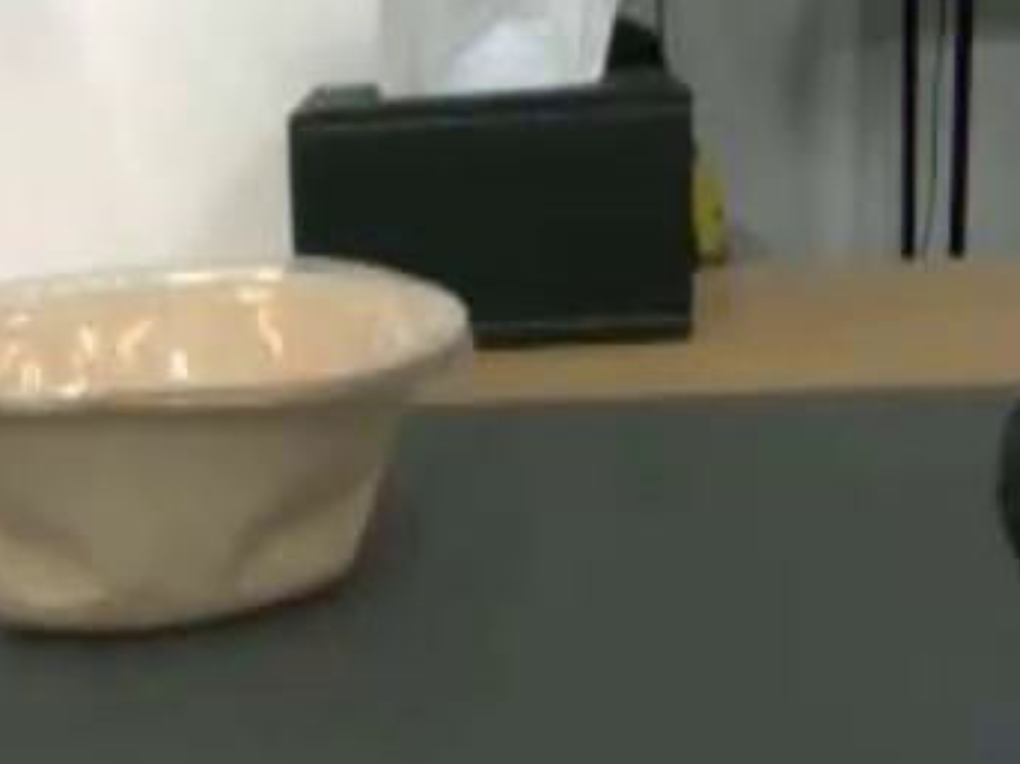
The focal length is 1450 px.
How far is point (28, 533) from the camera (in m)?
0.445
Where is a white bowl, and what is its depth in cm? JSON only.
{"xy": [138, 450], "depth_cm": 42.3}
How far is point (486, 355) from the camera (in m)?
0.722
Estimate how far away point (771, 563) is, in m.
0.485
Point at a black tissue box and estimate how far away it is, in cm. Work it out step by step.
Pixel: (542, 206)
Endpoints: (292, 224), (690, 201)
Size in the image = √((690 − 292)² + (224 − 201)²) = 399 px
Real size ≈ 19.5 cm
Distance from the camera = focal length × real size ÷ size in the image = 1450 × 19.5 ÷ 399 = 70.9 cm
